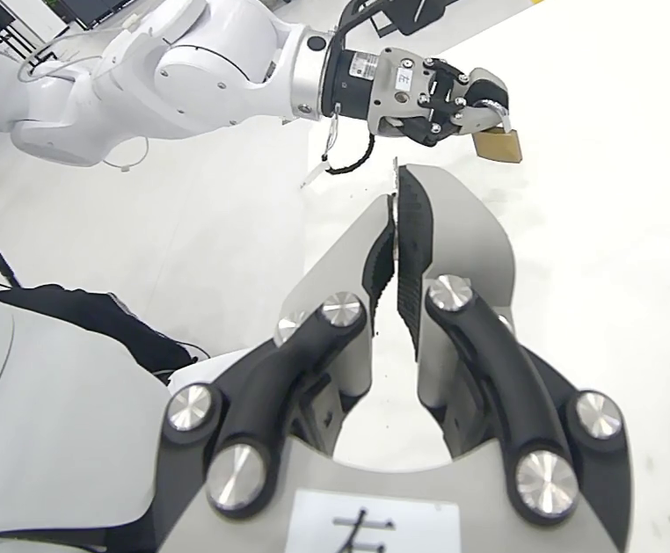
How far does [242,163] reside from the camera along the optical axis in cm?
217.6

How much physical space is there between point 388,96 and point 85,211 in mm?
3040

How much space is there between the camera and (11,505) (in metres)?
0.384

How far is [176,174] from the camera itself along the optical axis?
2495 mm

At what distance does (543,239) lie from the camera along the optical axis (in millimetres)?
343

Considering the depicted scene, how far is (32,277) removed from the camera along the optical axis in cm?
272.8

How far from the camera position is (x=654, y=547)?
0.746 feet

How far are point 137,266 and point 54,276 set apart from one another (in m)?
0.765

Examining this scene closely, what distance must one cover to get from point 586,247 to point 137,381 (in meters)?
0.483

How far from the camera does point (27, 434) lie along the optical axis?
0.398 metres

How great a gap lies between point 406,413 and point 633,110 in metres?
0.339

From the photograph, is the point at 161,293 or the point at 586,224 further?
the point at 161,293

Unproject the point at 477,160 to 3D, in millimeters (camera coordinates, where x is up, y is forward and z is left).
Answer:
(122, 425, -156)

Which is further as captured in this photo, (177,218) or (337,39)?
(177,218)

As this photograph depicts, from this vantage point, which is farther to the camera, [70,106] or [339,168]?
[339,168]

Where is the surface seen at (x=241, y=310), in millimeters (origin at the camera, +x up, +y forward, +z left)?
(-119, 1624, 318)

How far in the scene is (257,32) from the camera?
1.044ft

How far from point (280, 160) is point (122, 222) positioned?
1.094 metres

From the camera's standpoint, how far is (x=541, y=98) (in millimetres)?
414

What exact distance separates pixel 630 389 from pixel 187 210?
218.4 cm

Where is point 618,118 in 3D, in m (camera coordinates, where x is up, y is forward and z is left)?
(0.145, 0.351, -0.270)

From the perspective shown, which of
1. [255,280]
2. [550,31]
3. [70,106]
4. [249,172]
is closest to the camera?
[70,106]

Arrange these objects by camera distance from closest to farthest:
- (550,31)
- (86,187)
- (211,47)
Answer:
(211,47) → (550,31) → (86,187)
